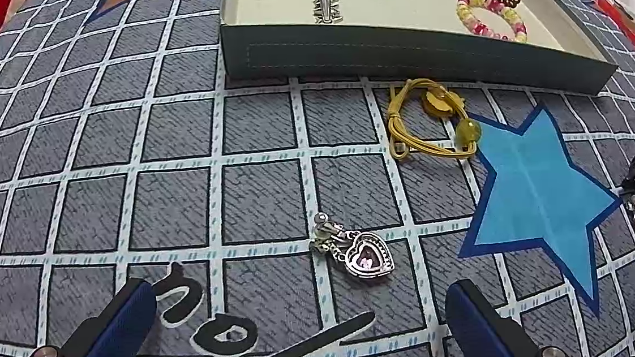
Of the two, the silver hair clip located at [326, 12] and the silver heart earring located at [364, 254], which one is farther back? The silver hair clip
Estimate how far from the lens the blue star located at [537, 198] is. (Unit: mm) About 148 mm
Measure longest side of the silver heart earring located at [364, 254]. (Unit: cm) About 3.3 cm
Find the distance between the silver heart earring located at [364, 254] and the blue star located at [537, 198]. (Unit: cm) About 10.0 cm
